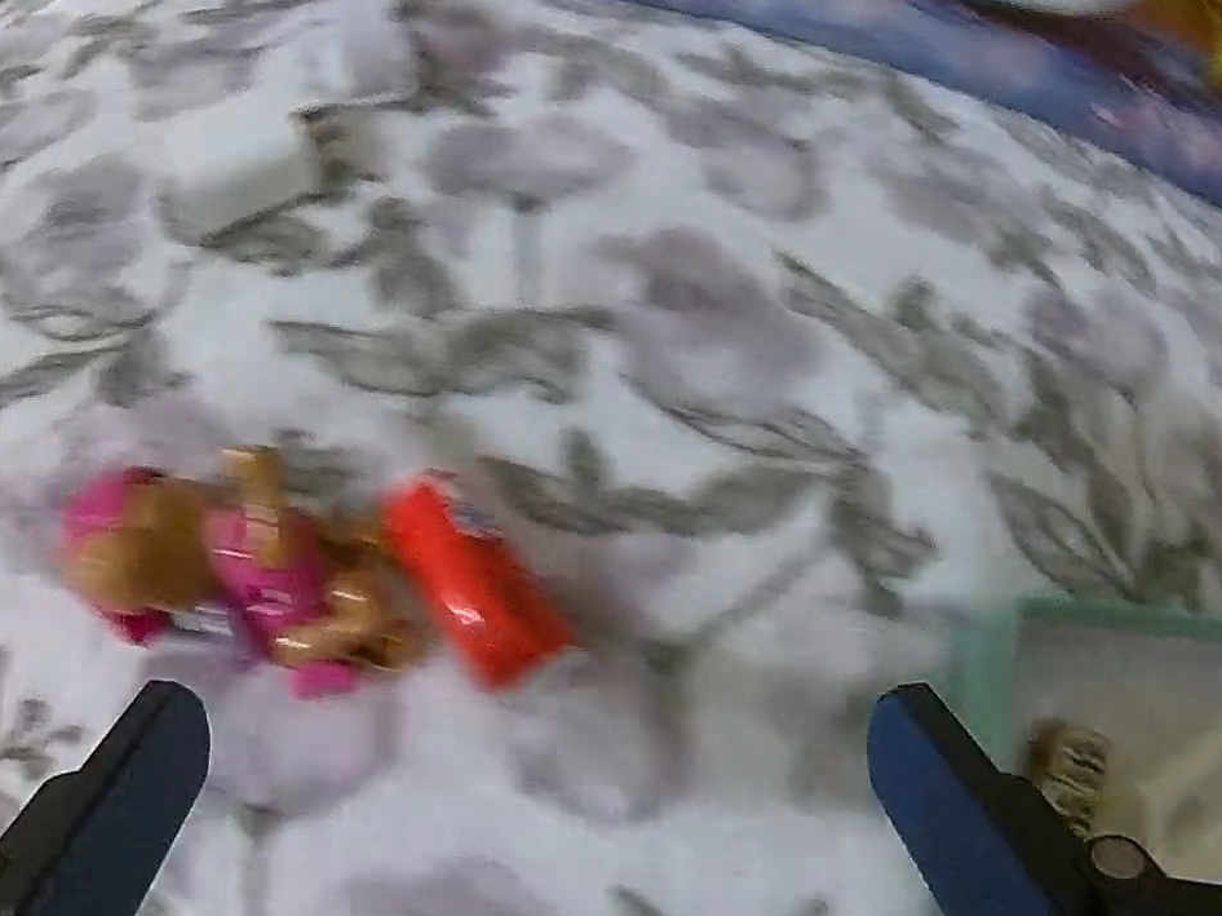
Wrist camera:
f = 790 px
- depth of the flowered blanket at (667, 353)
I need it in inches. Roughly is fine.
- Depth: 8in.
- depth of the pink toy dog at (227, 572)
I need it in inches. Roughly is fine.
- Depth: 6in.
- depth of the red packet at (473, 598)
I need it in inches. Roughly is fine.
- Depth: 6in.
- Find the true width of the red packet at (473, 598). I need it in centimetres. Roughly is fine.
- I'd estimate 2cm.
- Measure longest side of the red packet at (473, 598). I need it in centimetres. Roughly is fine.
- Roughly 5cm.
